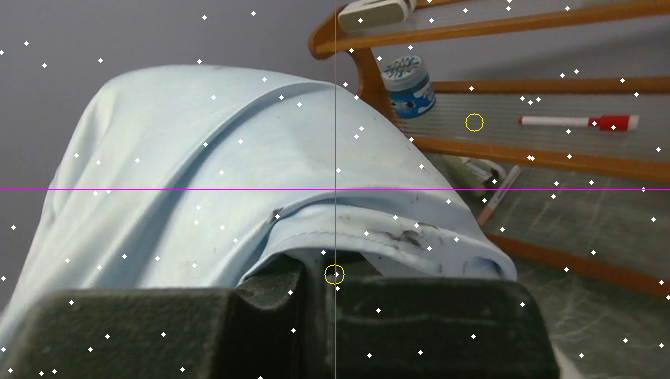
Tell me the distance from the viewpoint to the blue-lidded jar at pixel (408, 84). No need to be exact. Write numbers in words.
Forty-eight centimetres.
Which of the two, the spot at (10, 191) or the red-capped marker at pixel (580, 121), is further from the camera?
The spot at (10, 191).
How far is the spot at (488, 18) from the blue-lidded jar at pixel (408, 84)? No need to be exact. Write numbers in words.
Fourteen centimetres.
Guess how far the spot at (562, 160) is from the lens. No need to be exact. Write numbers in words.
Thirty-six centimetres.
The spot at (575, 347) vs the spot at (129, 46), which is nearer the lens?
The spot at (575, 347).
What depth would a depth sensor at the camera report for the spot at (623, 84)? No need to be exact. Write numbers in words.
Thirty-eight centimetres.
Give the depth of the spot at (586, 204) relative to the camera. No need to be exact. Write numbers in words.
Forty-seven centimetres.
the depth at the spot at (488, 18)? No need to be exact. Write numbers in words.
Thirty-five centimetres.
